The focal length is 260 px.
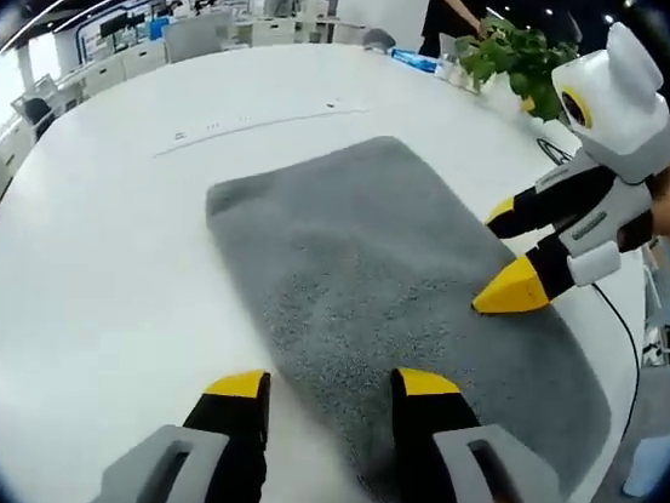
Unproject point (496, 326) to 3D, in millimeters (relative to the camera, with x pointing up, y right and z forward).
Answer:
(-45, 96, 128)

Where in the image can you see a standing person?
(453, 4)

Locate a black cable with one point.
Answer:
[629, 333]

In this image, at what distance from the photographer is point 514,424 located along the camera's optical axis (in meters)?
0.09

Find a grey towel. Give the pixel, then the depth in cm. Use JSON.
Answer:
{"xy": [374, 264], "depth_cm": 14.3}

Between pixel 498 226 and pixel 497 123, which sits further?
pixel 497 123

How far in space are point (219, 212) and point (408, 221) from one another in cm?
13.0

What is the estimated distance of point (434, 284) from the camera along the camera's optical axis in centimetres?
13.8

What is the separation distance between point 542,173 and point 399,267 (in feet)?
1.33

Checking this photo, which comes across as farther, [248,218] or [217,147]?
[217,147]

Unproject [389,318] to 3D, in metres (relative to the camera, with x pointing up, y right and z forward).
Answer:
(-0.034, 0.027, 0.125)

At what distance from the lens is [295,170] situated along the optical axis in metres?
0.19

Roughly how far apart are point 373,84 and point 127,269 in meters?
0.49

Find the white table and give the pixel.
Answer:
[96, 239]

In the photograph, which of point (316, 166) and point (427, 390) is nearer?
point (427, 390)

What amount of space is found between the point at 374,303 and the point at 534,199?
141 mm

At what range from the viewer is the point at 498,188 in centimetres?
26.1

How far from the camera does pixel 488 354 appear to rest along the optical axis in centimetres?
11.7

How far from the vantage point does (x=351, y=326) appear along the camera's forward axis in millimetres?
120

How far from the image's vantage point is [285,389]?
114 mm

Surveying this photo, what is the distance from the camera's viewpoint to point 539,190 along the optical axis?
14.0cm

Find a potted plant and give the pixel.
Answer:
(514,59)
